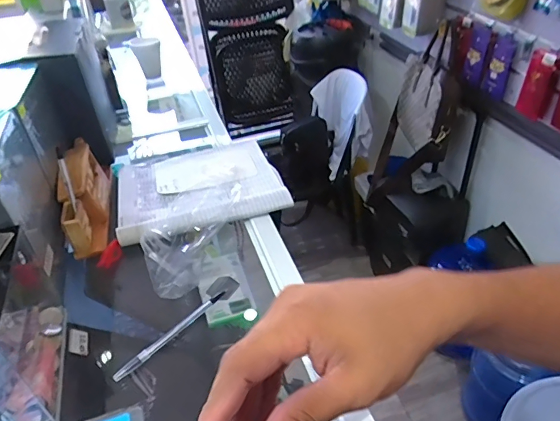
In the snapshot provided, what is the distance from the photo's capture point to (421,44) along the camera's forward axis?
158.3 centimetres

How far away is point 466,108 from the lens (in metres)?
1.399

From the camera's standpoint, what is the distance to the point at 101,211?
2.097 ft

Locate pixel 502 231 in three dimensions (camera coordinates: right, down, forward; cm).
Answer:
(75.6, 7.2, 148.0)

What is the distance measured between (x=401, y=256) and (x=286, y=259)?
3.858 feet

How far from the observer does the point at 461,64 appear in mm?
1310

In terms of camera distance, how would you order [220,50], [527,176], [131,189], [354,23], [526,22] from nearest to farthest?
[131,189], [526,22], [527,176], [354,23], [220,50]

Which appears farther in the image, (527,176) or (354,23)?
(354,23)

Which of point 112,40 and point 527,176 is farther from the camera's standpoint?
point 112,40

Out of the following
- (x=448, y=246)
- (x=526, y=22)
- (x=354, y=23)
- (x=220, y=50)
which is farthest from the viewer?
(x=220, y=50)

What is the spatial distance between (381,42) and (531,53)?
0.750 metres

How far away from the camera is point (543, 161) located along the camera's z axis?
1.177 meters

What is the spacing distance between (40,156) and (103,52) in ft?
1.692

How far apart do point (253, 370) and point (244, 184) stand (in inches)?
18.72

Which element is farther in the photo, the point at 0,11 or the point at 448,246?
the point at 0,11

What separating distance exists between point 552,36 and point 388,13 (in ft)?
1.659

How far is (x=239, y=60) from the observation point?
82.03 inches

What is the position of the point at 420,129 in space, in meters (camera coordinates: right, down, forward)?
(0.468, -0.269, 1.448)

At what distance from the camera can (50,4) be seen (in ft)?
2.774

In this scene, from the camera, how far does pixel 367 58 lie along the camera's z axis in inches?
73.35

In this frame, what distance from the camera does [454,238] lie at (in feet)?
5.055

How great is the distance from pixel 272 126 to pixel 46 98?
69.14 inches

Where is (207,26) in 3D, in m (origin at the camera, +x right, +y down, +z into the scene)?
(-0.325, -0.825, 1.955)
